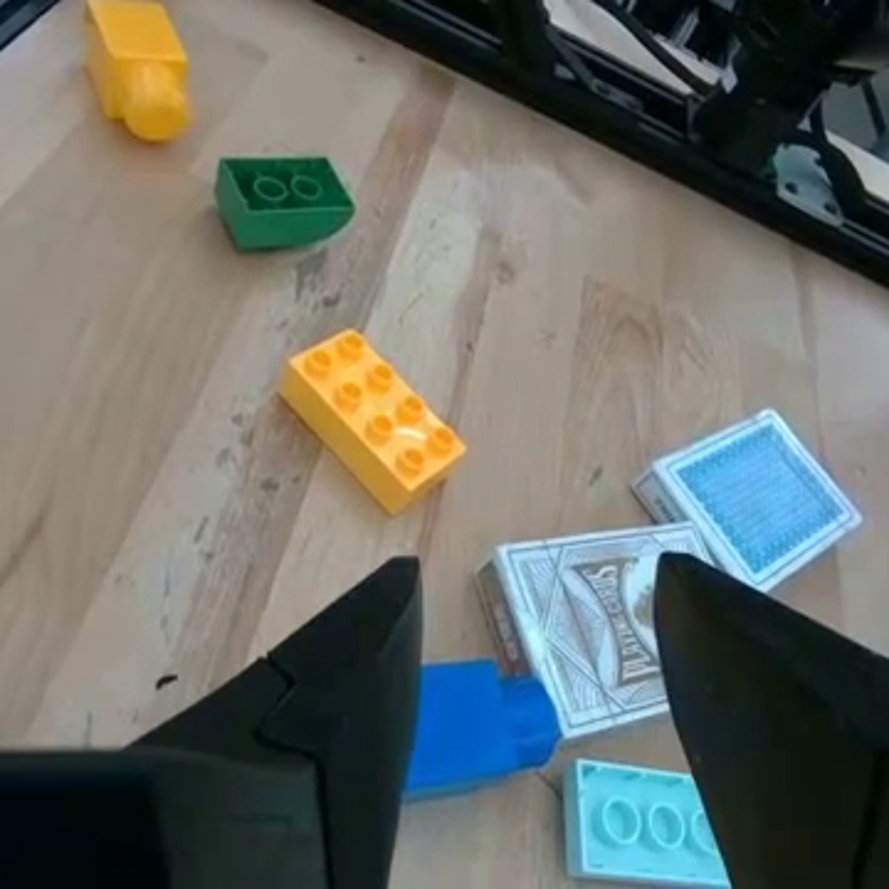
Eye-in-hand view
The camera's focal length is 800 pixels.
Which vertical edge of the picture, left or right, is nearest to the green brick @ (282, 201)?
left
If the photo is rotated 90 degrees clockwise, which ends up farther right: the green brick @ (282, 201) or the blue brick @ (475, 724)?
the green brick
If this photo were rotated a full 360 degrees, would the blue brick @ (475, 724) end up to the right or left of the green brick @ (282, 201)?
right
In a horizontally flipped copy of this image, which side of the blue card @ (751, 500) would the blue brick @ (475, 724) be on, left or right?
right
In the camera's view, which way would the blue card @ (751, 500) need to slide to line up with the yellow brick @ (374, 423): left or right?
left
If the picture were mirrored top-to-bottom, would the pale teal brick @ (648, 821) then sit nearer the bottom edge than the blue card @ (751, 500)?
no
